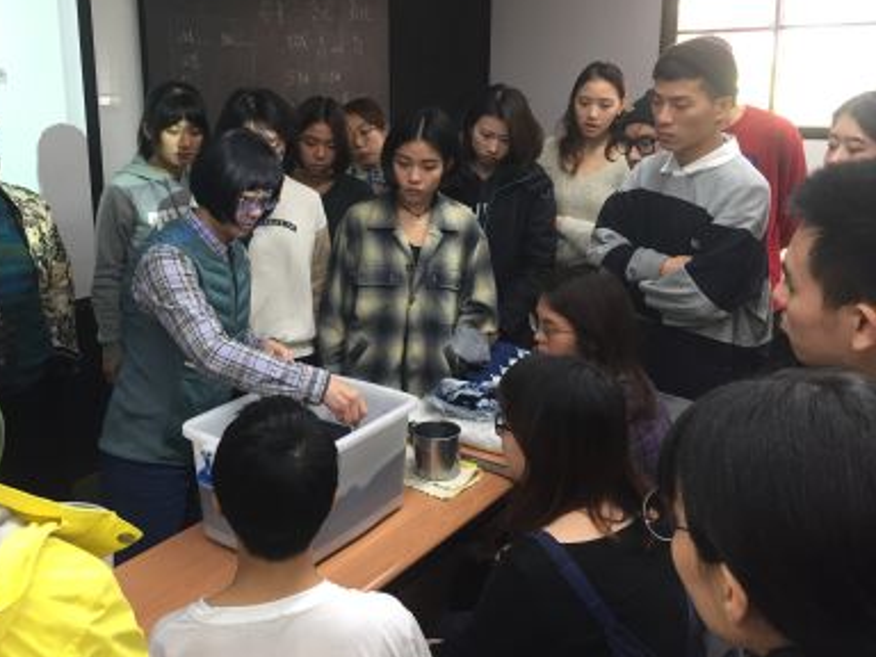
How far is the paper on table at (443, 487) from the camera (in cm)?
183.6
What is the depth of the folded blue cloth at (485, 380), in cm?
212.1
